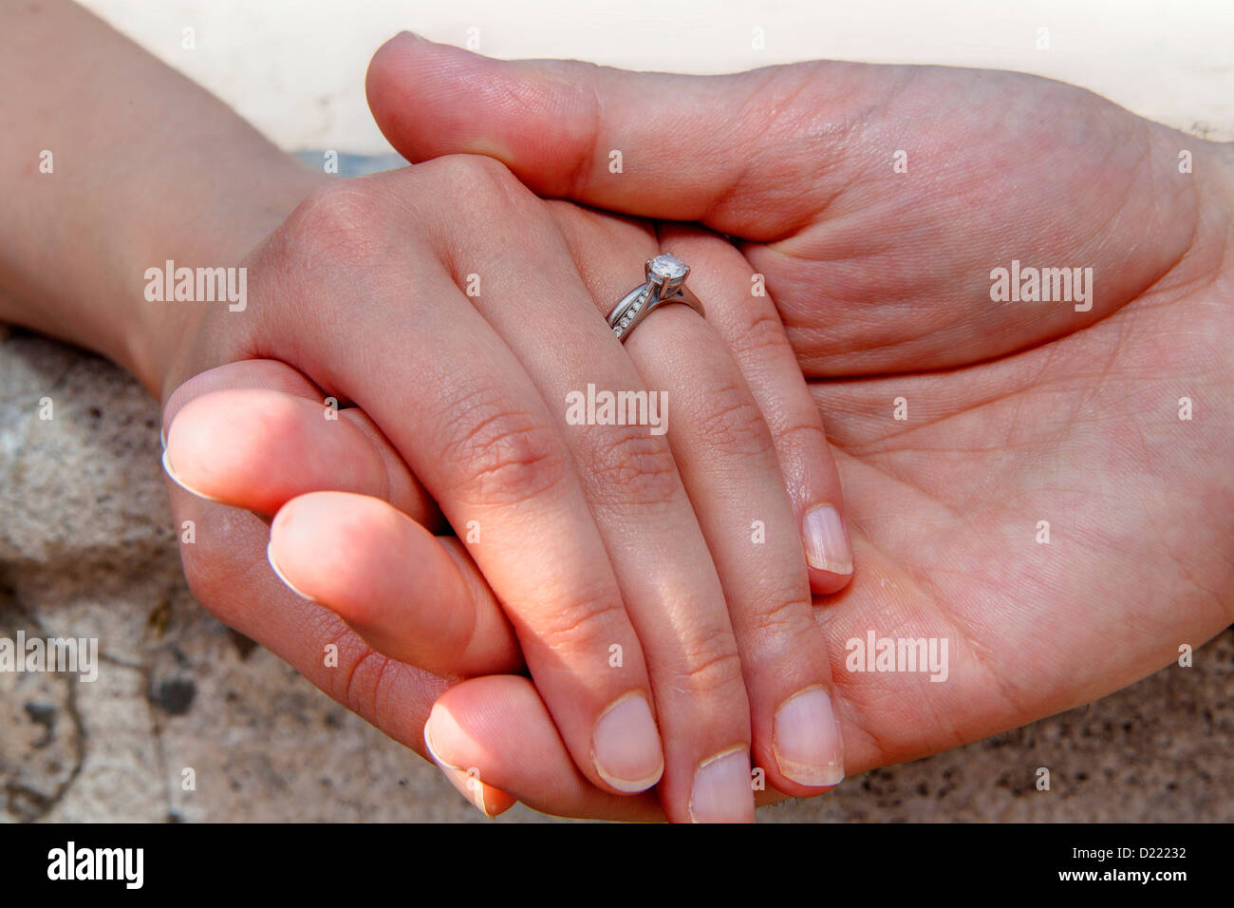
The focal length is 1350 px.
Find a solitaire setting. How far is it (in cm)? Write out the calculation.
Position in the image: (653, 294)
Opposite edges: (611, 328), (689, 266)
Span in the image = sqrt((689 - 611)^2 + (328 - 266)^2) = 100 px
Real span: about 1.4 cm
Distance from the camera = focal length * real span / span in the image = 1350 * 1.4 / 100 = 18.9 cm
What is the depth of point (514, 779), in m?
0.159
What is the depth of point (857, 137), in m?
0.197
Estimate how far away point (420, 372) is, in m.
0.160
